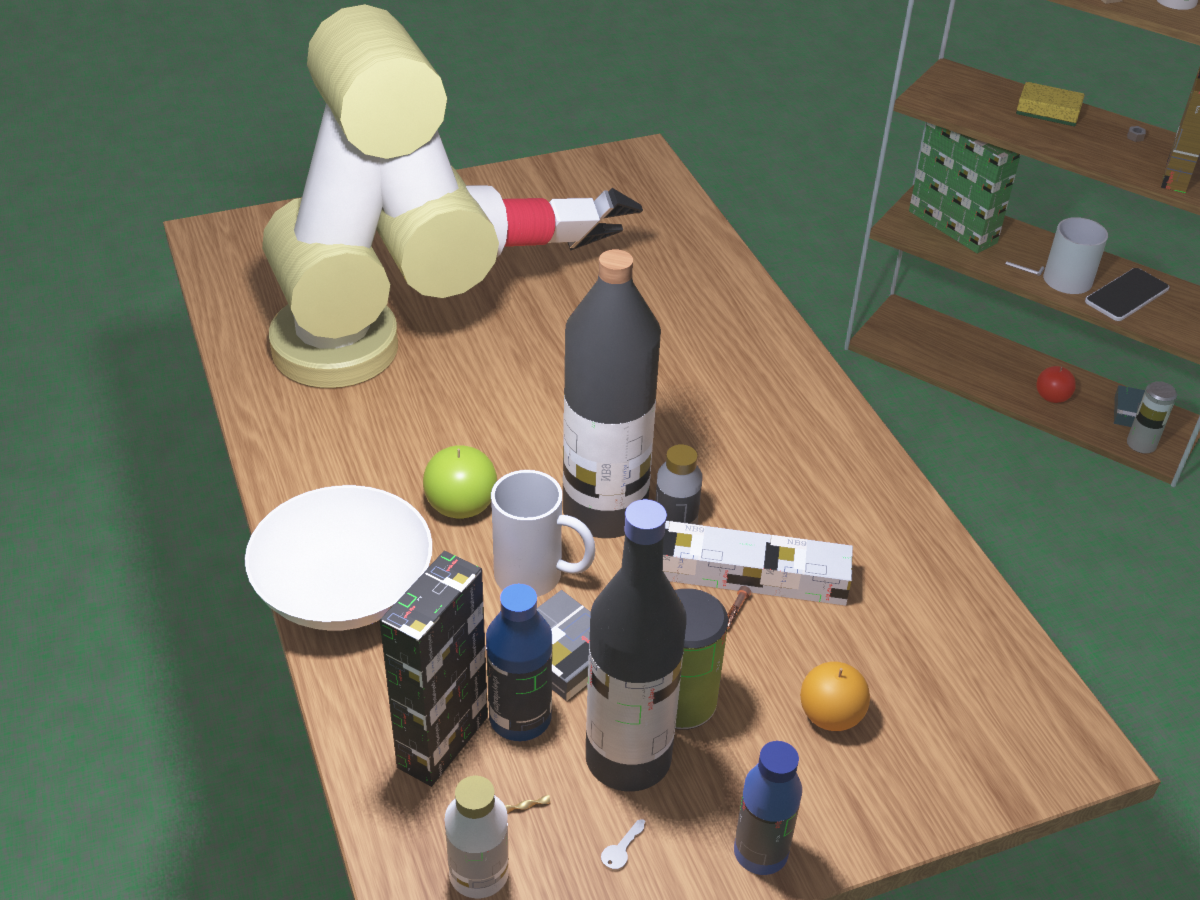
What's the 3D distance the bottle near [519, 666] to the key near [619, 850]? Measure in millimetres.

172 mm

Check whether the distance from the camera to the key near [619, 850] is below 2000 mm. True or false?

true

Can you tell how far the spot at pixel [740, 853] is from the camera? Measure in millimetres.

1179 mm

